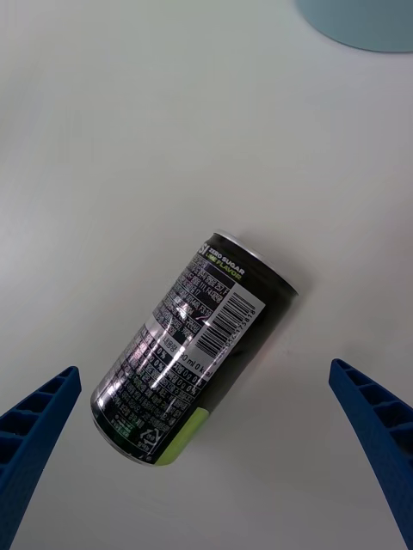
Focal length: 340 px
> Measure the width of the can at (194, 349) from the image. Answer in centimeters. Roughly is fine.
5 cm
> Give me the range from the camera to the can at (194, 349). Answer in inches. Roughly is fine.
6 in
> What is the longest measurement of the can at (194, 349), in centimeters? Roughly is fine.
10 cm
